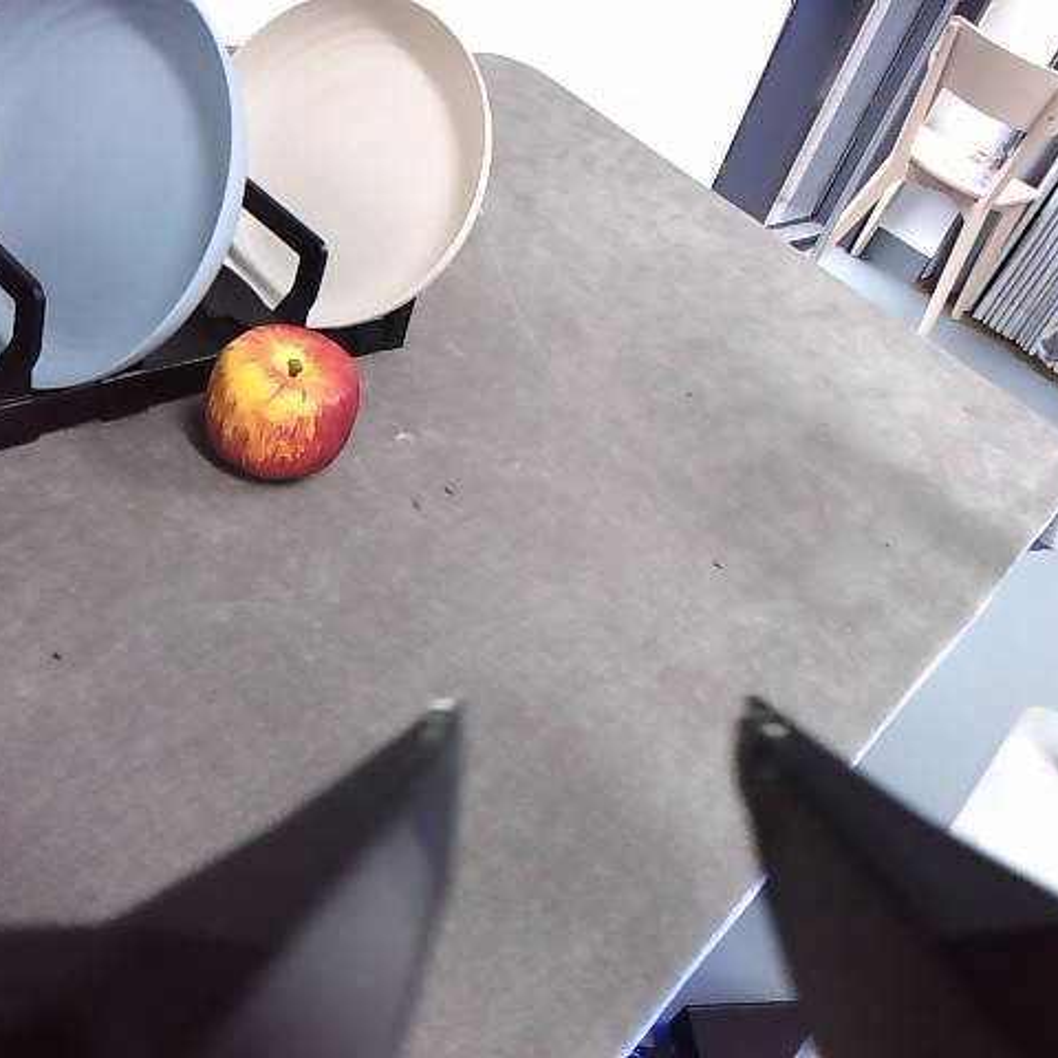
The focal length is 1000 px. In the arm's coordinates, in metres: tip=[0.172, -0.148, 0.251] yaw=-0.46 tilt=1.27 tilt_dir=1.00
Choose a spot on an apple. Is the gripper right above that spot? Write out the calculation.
Apple: at (285, 386)
Going straight down, the gripper lands: below the image
Error right in the image ≈ -0.094 m
Error up in the image ≈ 0.323 m
Image right, in the arm's axes = (cos(yaw), sin(yaw)) = (cos(-0.46), sin(-0.46)) = (0.896, -0.444)
Image up, in the arm's axes = (-sin(yaw), cos(yaw)) = (0.444, 0.896)
Move = error right × image right + error up × image up = -0.094 × (0.896, -0.444) + 0.323 × (0.444, 0.896) = (0.059, 0.331) m
Target = tip + move = (0.172, -0.148) + (0.059, 0.331) = (0.231, 0.183) m
Length of the move = √(0.059² + 0.331²) = 0.336 m
Lined up (within 0.02 m)? 0.336 ≥ 0.02, so no
